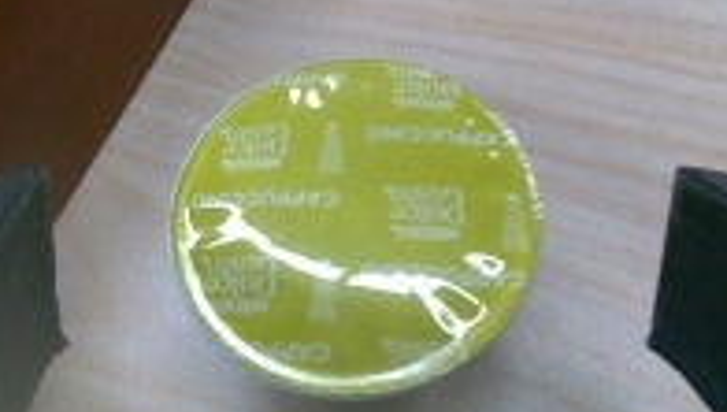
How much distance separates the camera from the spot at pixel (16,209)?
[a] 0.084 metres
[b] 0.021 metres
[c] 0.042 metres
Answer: [a] 0.084 metres
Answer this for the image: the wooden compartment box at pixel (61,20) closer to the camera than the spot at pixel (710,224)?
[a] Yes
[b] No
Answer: [b] No
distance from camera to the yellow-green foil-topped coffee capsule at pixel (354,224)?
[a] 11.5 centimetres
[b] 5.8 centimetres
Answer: [a] 11.5 centimetres
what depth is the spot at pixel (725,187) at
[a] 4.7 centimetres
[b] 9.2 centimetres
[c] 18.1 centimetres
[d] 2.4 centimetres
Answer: [b] 9.2 centimetres
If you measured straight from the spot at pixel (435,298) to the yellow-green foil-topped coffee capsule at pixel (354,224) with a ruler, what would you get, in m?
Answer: 0.015 metres
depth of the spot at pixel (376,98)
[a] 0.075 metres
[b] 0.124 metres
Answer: [b] 0.124 metres
